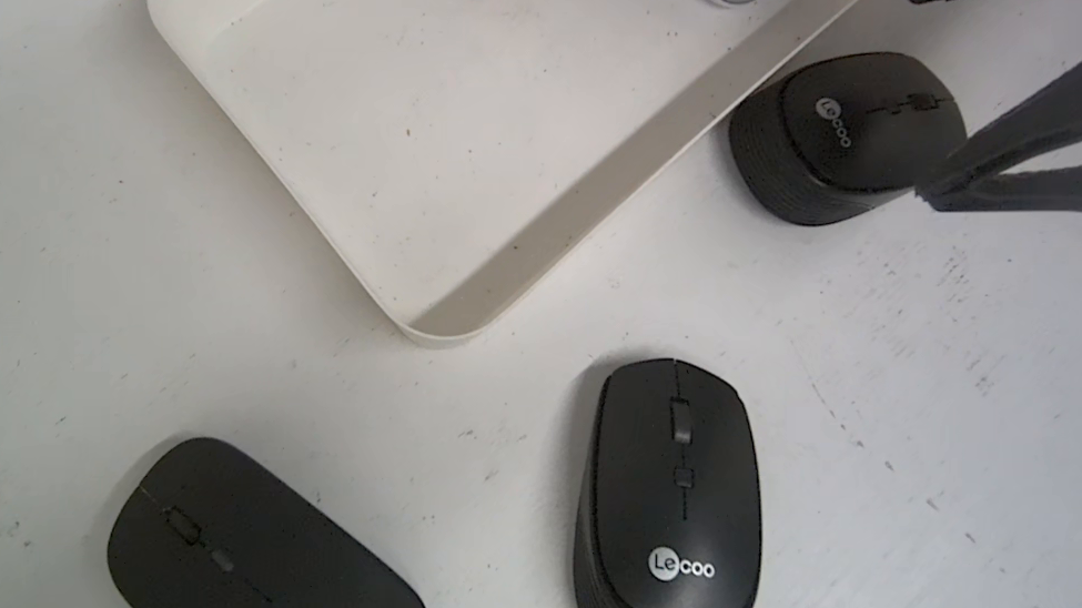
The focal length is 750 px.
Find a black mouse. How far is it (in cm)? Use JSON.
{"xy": [668, 510], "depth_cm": 24.1}
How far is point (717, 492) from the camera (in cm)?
24.6
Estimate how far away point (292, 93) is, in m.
0.315
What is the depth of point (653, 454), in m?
0.251
